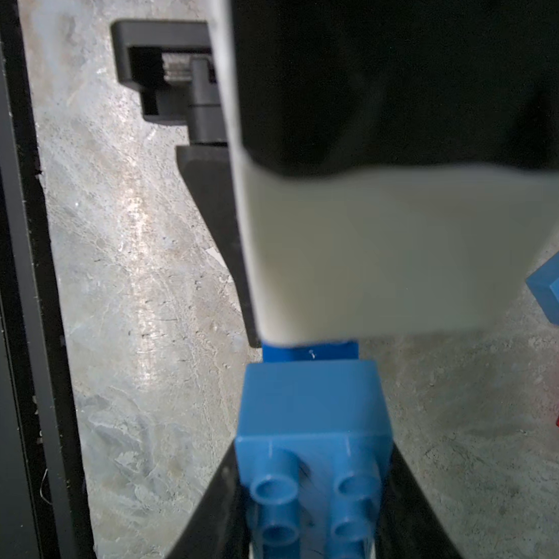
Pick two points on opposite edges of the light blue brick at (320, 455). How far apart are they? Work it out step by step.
Actual span ≈ 3.4 cm
Endpoints: (235, 455), (391, 455)
Span in the image = 391 - 235 = 156 px
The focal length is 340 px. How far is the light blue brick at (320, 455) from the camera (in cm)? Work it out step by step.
Depth = focal length * actual span / span in the image = 340 * 3.4 / 156 = 7.4 cm
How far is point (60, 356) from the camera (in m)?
0.178
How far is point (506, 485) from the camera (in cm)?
21.2
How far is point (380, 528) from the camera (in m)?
0.078
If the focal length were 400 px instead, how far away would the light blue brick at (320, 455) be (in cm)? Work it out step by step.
Depth = focal length * actual span / span in the image = 400 * 3.4 / 156 = 8.7 cm
